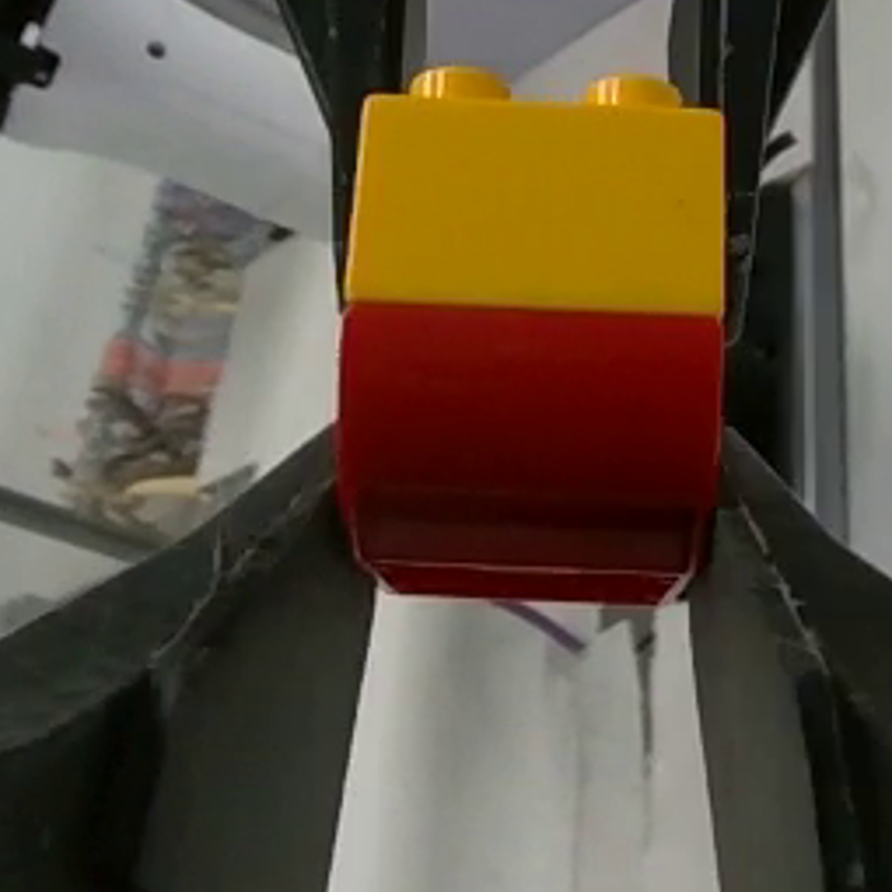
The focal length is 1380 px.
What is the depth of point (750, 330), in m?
0.637
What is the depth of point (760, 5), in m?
0.143
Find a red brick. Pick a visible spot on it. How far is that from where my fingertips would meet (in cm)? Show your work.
Where the fingertips would meet: at (531, 446), depth ~ 14.9 cm
Red brick: at (526, 442), depth ~ 11.4 cm
Forward = object depth - fingertip depth = 11.4 - 14.9 = -3.5 cm
Right of the fingertips ~ 0.1 cm
Down from the fingertips ~ -0.5 cm
Straight-line distance = sqrt(forward**2 + right**2 + down**2) = sqrt((-3.5)**2 + 0.1**2 + (-0.5)**2) = 3.5 cm
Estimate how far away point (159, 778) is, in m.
0.071
